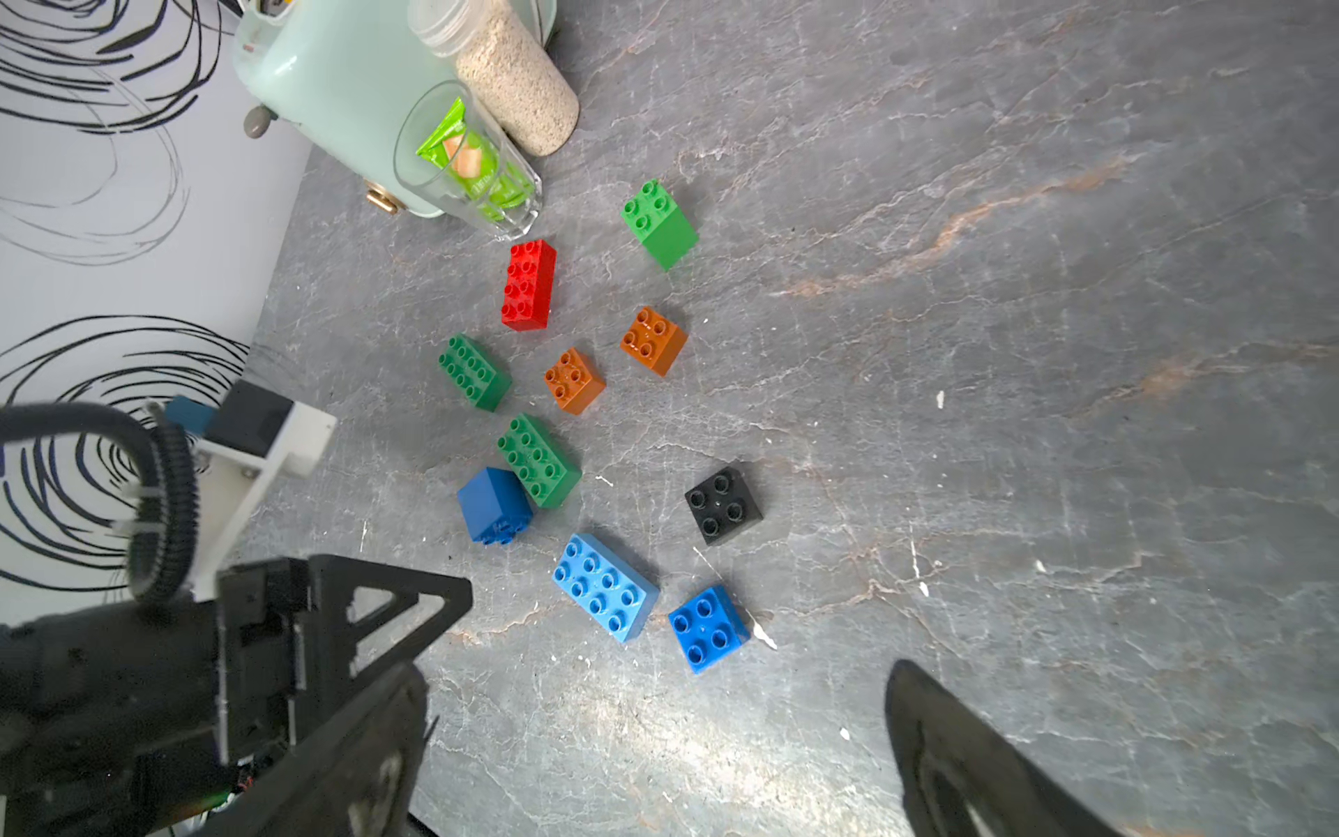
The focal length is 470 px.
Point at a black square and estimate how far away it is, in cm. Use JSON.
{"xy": [722, 507], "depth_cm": 26.4}
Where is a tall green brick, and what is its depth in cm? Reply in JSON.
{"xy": [476, 376], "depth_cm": 37.0}
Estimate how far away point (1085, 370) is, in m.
0.220
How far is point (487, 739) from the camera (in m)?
0.324
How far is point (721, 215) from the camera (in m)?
0.326
